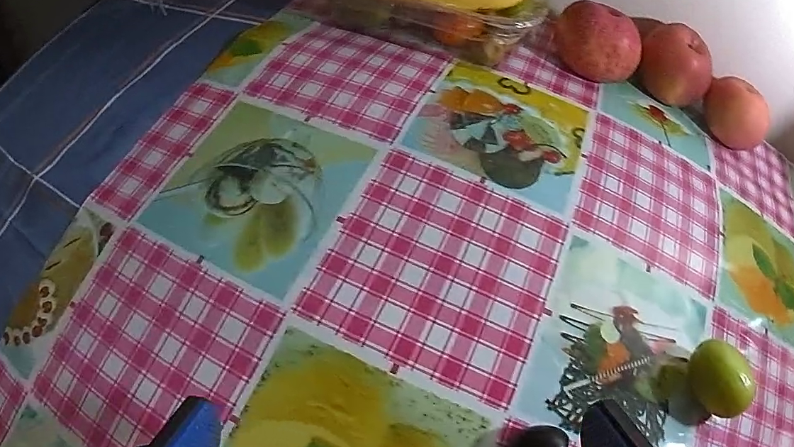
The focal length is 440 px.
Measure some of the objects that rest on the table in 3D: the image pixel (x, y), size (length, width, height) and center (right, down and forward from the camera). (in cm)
- green apple: [719, 375], [5.0, 3.0, 3.4], [18.3, 8.6, 18.9] cm

